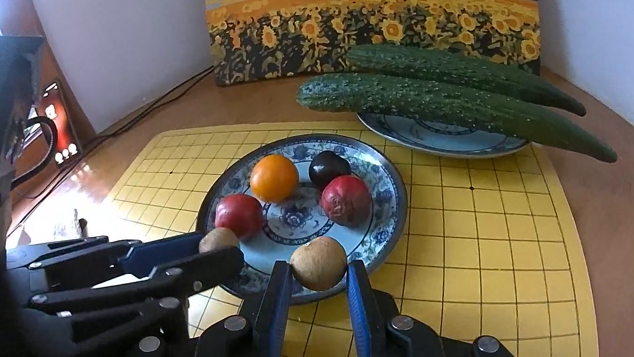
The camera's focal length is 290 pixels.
Prompt: Is the round brown fruit at pixel [318, 261] slimmer than 0.4 inches?
A) No
B) Yes
Response: A

Prompt: Is the round brown fruit at pixel [318, 261] to the left or right of the yellow grid board at pixel [488, 255] in the image?
A) right
B) left
Response: B

Prompt: is the round brown fruit at pixel [318, 261] farther from the camera than the orange at pixel [274, 178] or closer? select one please
A) closer
B) farther
Response: A

Prompt: Hey, the place where the orange at pixel [274, 178] is: how would the yellow grid board at pixel [488, 255] have to move to get there, in the camera's left/right, up/down and forward/back?
A) right 5.4 inches, up 2.0 inches, forward 1.5 inches
B) left 5.4 inches, down 2.0 inches, forward 1.5 inches
C) right 5.4 inches, down 2.0 inches, forward 1.5 inches
D) left 5.4 inches, up 2.0 inches, forward 1.5 inches
Response: D

